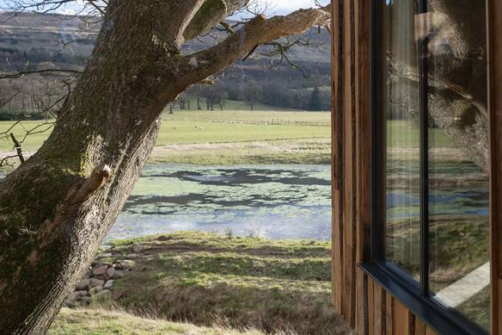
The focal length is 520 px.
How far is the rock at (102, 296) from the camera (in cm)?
912.5
